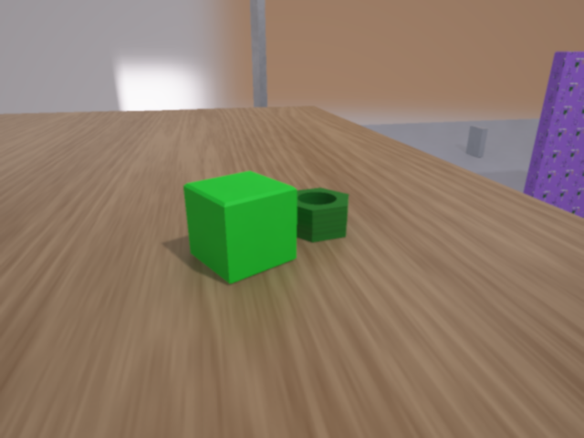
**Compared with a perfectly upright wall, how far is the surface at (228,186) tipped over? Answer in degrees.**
90°

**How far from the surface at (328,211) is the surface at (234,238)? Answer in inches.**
3 inches

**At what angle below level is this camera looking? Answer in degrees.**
22°

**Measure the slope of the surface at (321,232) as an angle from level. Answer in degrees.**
90°

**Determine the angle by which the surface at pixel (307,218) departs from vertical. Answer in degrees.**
0°

